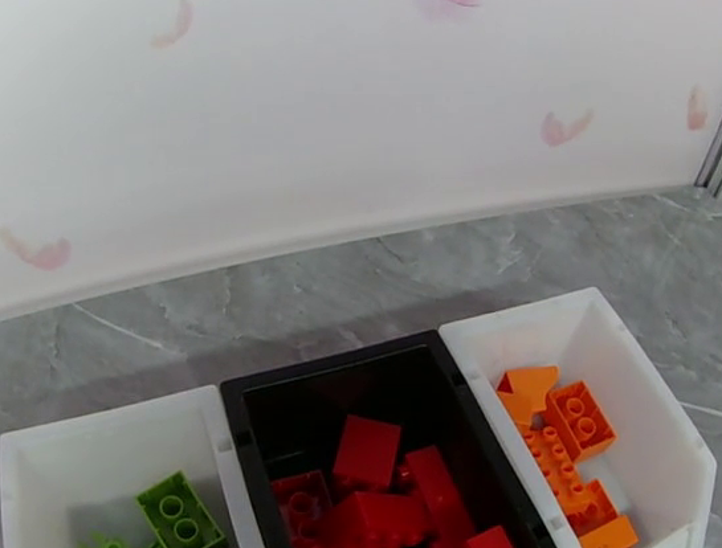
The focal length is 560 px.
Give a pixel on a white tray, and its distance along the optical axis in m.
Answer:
(651, 400), 0.291 m

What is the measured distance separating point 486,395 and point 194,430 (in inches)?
5.90

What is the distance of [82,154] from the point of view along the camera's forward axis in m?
0.350

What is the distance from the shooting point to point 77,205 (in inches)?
14.74

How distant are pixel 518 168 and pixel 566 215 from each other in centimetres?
6.6

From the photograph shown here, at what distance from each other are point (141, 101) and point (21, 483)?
25.3cm

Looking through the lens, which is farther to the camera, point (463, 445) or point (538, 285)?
point (538, 285)

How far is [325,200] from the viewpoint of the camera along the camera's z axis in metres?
0.462

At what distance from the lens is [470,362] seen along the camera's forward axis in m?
0.287

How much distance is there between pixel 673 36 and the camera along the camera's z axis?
1.548 feet

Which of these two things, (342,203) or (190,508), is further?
(342,203)

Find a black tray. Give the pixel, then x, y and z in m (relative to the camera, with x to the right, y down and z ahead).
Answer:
(359, 367), at (-0.001, 0.048, 0.283)

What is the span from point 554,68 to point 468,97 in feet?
0.306

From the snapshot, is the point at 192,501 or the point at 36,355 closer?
the point at 192,501

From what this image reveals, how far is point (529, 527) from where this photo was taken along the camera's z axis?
0.731 ft

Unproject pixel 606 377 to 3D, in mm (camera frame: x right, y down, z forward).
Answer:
(158, 63, 327)

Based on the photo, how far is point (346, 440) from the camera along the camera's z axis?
296mm

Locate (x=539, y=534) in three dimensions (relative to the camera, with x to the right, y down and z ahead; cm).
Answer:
(8.4, 11.8, 22.6)

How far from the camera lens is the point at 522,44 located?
16.82 inches
